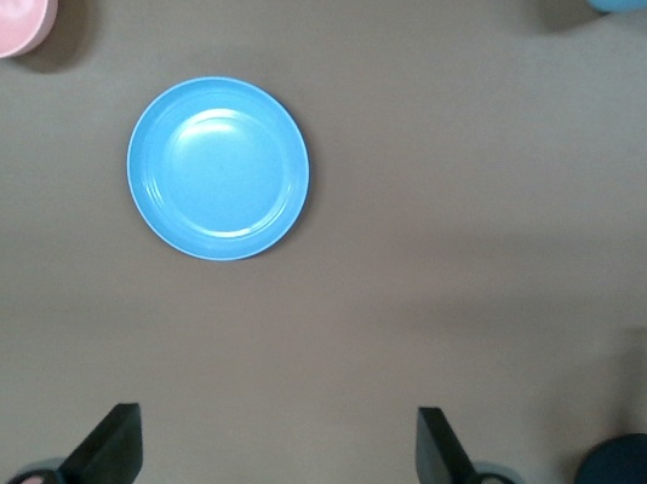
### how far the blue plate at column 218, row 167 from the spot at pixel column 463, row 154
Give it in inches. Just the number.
10.7

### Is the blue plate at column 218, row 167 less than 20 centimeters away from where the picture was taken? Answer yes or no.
No

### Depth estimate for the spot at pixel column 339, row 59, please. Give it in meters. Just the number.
0.504

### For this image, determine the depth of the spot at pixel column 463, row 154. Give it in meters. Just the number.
0.524

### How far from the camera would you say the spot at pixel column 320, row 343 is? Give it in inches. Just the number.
22.5

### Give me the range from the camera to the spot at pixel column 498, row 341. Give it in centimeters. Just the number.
57.1

